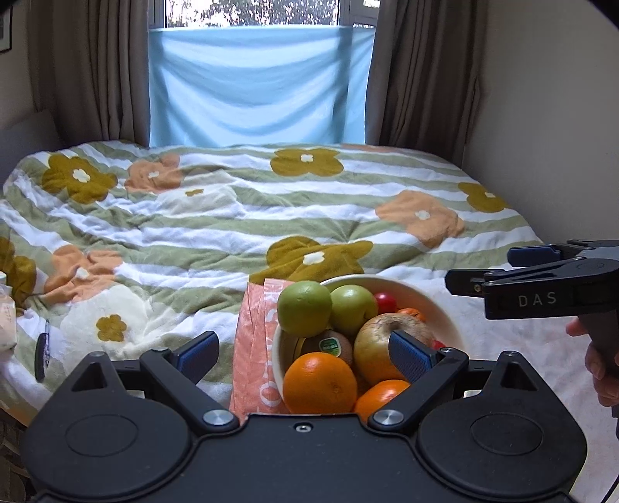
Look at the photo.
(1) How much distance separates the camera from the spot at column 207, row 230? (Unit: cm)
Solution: about 73.9 cm
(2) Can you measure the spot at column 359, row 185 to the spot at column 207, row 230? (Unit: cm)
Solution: about 51.6 cm
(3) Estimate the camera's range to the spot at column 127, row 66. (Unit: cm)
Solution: about 88.0 cm
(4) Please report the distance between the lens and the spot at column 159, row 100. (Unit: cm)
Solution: about 114.7 cm
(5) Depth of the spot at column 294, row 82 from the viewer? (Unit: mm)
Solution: about 1221 mm
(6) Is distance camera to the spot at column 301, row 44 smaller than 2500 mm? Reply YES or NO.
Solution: YES
